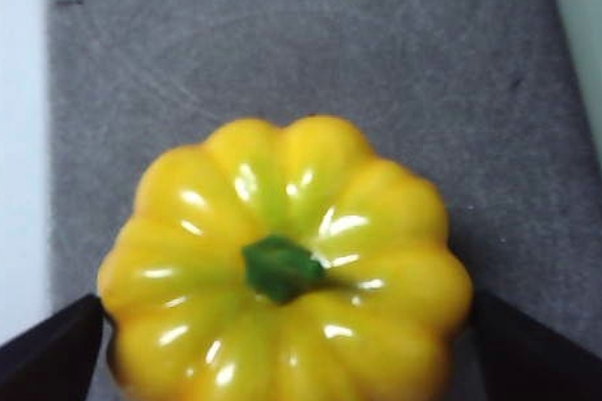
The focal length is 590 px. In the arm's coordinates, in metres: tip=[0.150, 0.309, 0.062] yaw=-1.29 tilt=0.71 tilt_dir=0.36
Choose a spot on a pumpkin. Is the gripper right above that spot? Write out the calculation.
Pumpkin: pixel (284, 293)
Going straight down, the gripper lands at: (291, 313)
Error right in the image ≈ 0.000 m
Error up in the image ≈ 0.001 m
Image right, in the arm's axes = (cos(yaw), sin(yaw)) = (cos(-1.29), sin(-1.29)) = (0.277, -0.961)
Image up, in the arm's axes = (-sin(yaw), cos(yaw)) = (0.961, 0.277)
Move = error right * image right + error up * image up = 0.000 * (0.277, -0.961) + 0.001 * (0.961, 0.277) = (0.001, 0.000) m
New position = tip + move = (0.150, 0.309) + (0.001, 0.000) = (0.151, 0.309) m
Length of the move = sqrt(0.001^2 + 0.000^2) = 0.001 m
Lined up (within 0.02 m)? 0.001 < 0.02, so yes
